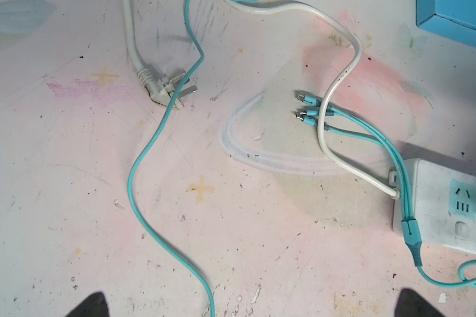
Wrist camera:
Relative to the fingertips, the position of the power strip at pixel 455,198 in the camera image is higher.
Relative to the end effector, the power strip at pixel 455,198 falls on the right.
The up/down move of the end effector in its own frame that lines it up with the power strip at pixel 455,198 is 110 millimetres down.
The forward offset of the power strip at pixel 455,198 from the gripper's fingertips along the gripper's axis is 179 millimetres.
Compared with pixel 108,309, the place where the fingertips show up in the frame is higher.
